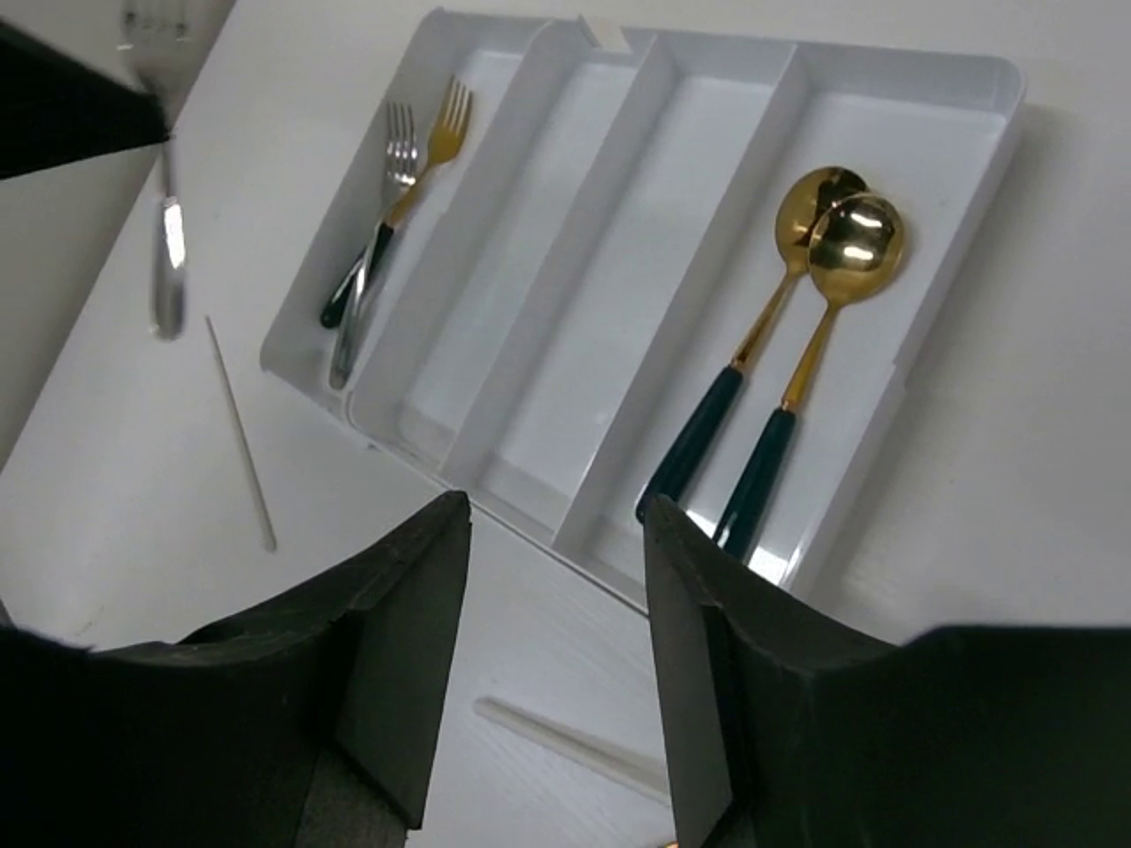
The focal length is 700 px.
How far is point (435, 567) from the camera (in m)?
0.117
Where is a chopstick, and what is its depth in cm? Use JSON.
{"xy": [218, 354], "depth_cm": 56.1}
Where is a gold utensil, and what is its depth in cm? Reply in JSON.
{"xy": [822, 186], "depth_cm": 30.9}
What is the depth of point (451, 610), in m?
0.133
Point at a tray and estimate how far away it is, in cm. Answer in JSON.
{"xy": [584, 265], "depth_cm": 38.8}
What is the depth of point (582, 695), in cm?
33.5
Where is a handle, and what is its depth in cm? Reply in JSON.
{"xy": [677, 469], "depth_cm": 32.0}
